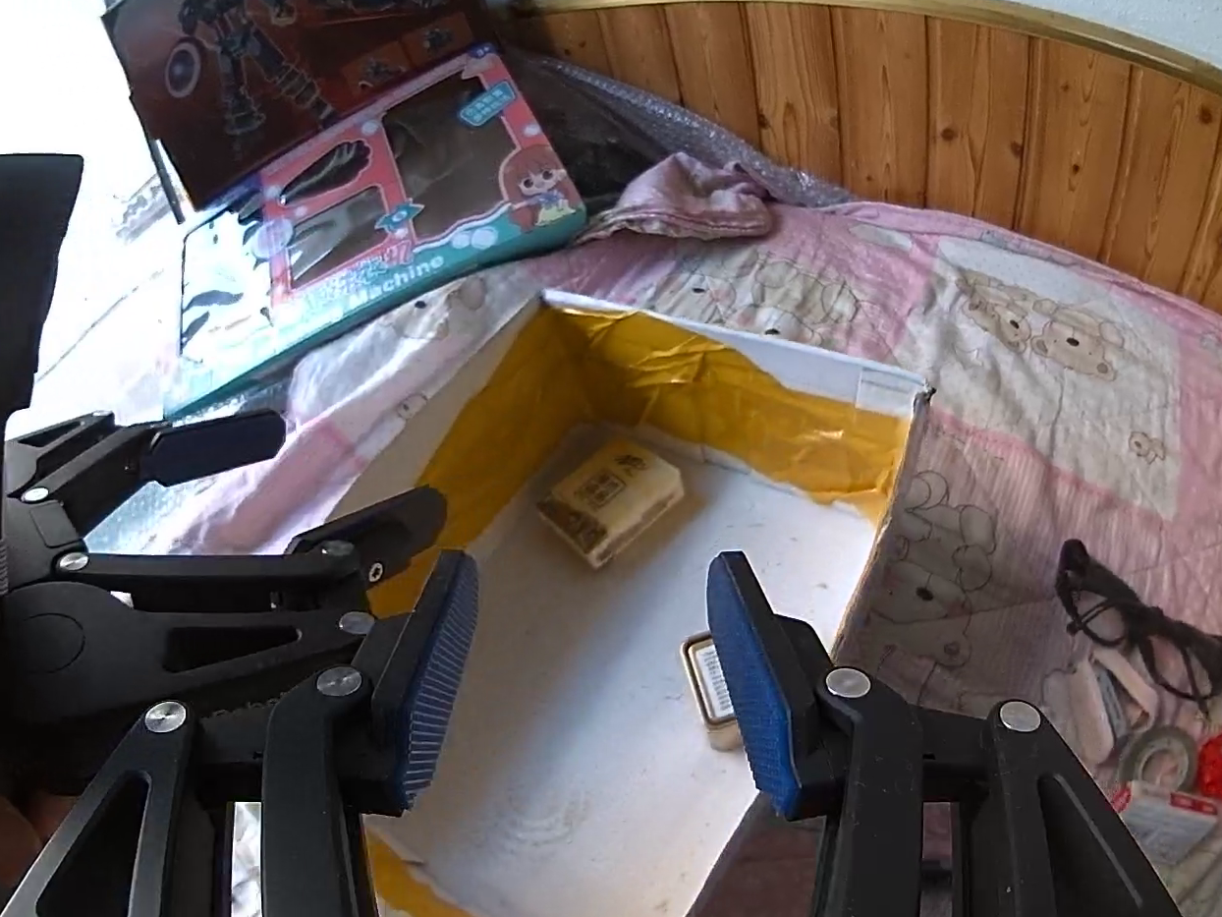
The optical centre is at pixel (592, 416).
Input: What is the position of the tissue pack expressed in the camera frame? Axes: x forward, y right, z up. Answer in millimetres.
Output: (360, 17, -48)
